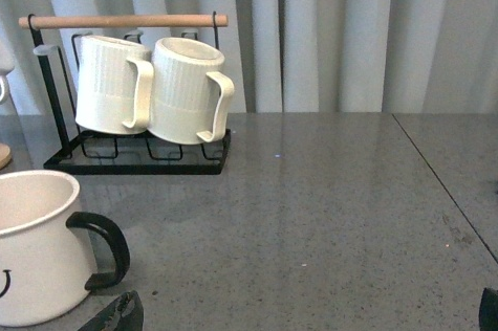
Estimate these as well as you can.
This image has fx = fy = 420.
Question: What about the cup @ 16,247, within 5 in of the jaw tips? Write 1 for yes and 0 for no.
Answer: 0

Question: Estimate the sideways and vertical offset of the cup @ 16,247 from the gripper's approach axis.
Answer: 6.6 in left, then 3.4 in down

